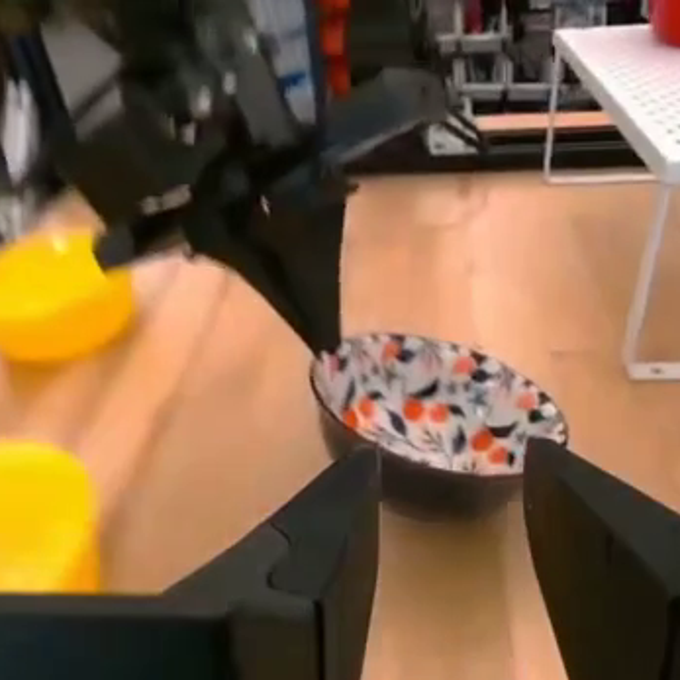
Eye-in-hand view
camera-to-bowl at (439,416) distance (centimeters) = 32
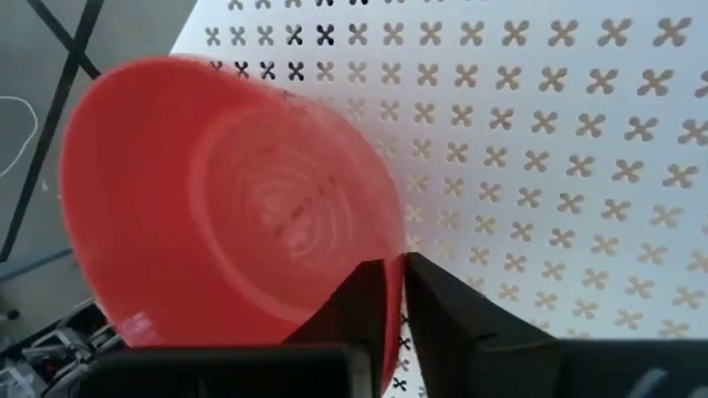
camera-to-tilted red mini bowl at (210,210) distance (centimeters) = 15
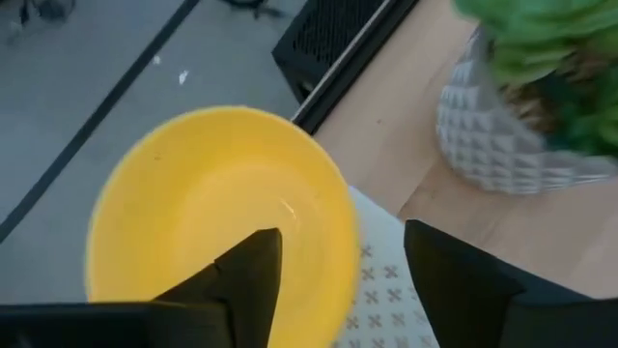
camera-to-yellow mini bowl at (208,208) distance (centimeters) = 17
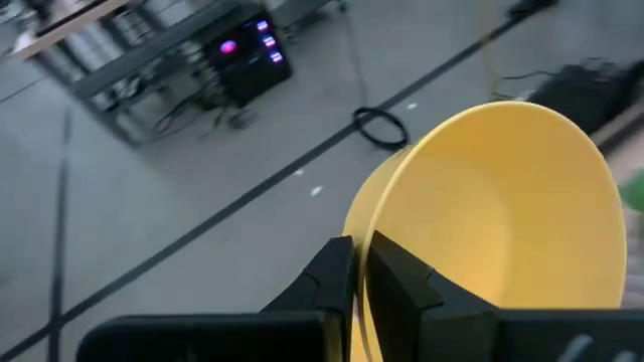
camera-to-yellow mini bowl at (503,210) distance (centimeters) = 16
